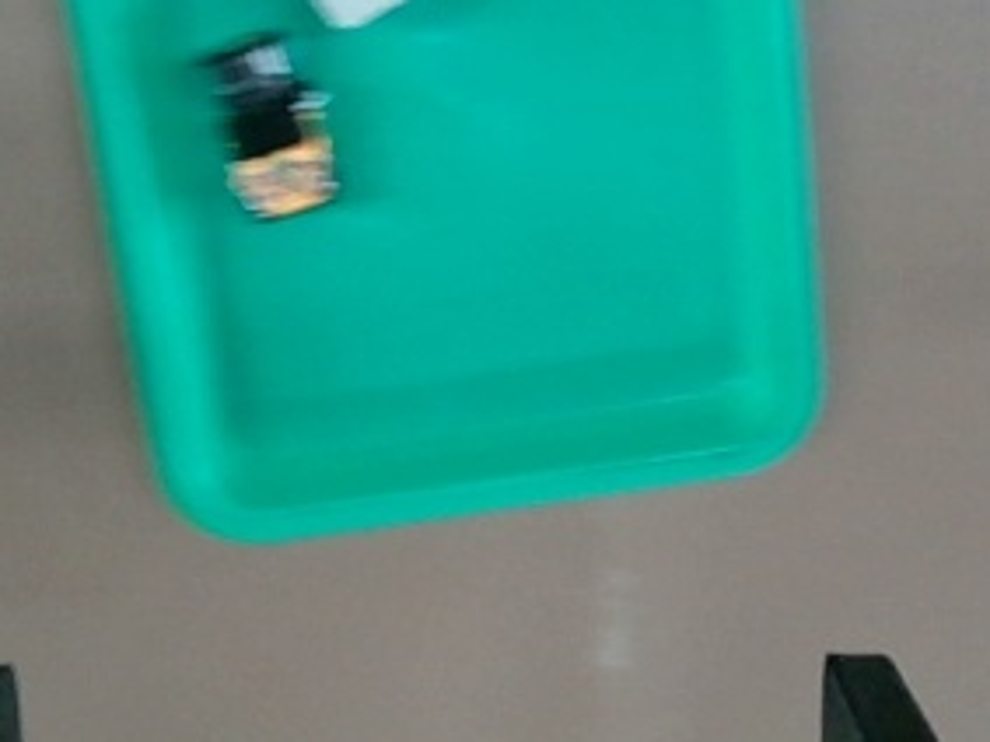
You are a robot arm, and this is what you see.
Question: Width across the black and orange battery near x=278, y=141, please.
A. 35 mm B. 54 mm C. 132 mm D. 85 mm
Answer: A

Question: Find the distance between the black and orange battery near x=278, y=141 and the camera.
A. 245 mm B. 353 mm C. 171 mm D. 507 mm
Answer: D

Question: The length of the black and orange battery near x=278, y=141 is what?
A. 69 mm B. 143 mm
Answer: A

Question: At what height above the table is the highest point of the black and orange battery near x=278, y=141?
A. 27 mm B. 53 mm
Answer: A

